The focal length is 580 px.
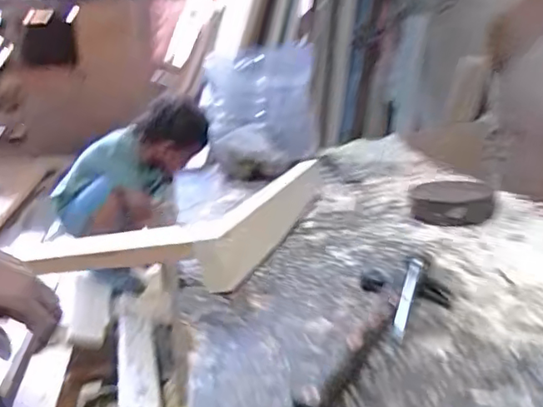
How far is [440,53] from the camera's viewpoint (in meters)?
1.899

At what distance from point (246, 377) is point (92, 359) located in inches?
46.78

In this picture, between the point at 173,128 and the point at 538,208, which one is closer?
the point at 538,208

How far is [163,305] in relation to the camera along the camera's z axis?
1722 mm

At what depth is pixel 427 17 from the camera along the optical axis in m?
1.889

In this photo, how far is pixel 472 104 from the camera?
1819mm

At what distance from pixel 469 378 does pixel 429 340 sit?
68mm

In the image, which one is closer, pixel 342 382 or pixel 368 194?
pixel 342 382

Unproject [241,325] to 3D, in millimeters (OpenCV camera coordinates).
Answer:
(-32, 131, 623)

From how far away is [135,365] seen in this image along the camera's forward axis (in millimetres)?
1289

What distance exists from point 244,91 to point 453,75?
0.859 metres

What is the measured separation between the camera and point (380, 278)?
2.234 feet

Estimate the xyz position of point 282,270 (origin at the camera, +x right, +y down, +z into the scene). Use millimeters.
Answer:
(15, 91, 782)

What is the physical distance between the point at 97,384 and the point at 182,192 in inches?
25.67

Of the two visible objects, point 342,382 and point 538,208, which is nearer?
point 342,382

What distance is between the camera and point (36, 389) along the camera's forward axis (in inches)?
51.75

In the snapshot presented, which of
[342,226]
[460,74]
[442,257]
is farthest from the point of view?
[460,74]

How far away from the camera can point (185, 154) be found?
1.591 meters

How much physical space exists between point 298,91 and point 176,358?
2.726 feet

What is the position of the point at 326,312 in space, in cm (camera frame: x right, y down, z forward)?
(6.0, 12.0, 63.7)

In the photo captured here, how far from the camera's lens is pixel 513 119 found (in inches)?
61.06

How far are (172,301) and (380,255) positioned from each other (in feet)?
3.503

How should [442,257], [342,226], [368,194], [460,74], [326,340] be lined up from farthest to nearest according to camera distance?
[460,74]
[368,194]
[342,226]
[442,257]
[326,340]
